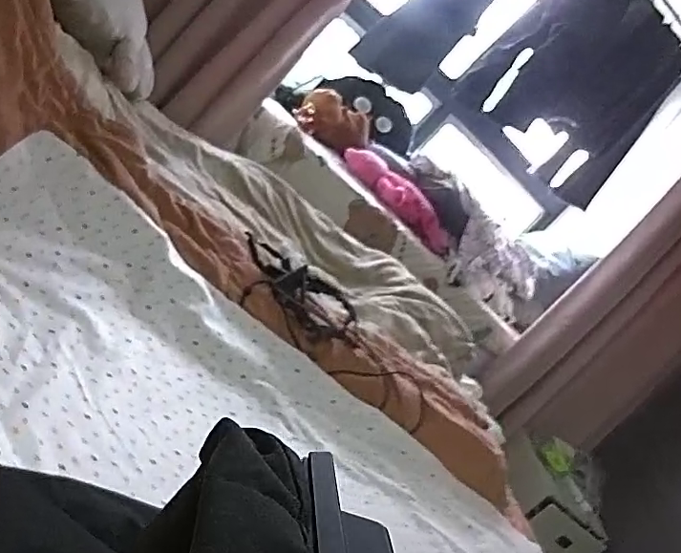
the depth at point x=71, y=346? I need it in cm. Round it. 62 cm.
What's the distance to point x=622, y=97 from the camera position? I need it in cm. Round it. 202 cm.
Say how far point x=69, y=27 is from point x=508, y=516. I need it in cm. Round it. 134 cm.
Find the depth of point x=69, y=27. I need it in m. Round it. 0.91 m.
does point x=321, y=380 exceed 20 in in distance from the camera Yes.
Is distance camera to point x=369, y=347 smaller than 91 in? Yes.
